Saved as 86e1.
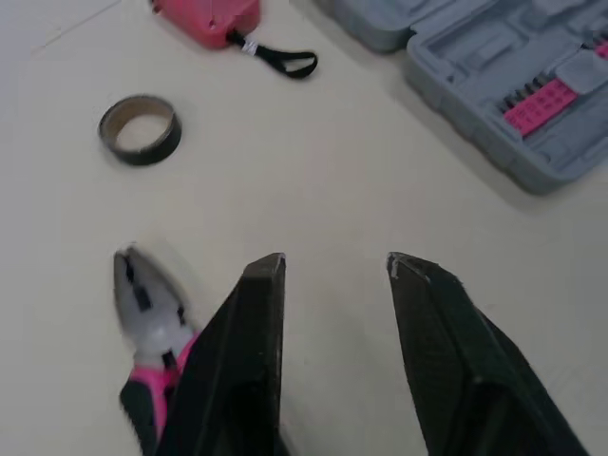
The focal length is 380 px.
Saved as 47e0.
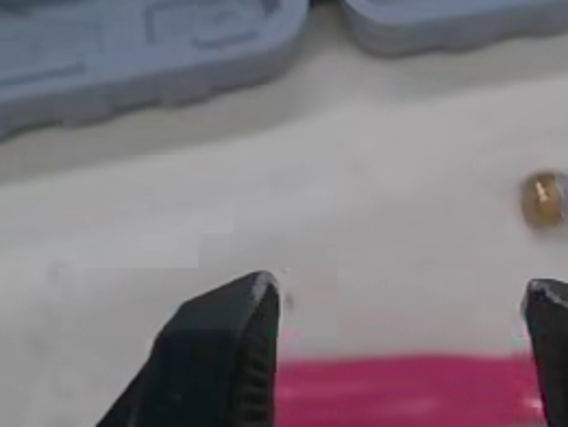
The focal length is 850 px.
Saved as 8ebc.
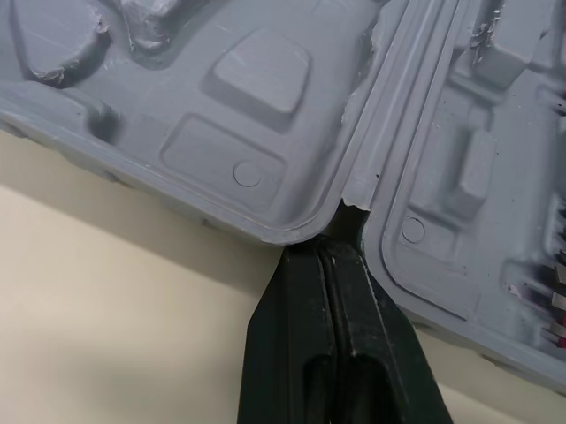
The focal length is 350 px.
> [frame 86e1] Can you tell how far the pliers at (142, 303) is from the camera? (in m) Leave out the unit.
0.168
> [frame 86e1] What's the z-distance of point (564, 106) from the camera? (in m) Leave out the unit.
0.207
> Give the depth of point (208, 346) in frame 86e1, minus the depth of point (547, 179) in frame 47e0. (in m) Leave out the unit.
-0.146
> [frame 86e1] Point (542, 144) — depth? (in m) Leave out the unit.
0.206
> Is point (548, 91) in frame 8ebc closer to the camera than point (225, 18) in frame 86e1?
yes
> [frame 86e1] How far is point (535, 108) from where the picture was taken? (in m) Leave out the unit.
0.207
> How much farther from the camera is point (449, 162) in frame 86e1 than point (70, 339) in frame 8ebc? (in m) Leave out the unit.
0.125
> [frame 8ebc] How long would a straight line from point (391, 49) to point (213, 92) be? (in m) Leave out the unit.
0.054
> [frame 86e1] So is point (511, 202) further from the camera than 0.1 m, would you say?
yes
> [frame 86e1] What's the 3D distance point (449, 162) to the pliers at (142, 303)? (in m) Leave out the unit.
0.177
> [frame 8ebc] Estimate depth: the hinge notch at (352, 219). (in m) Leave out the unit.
0.089
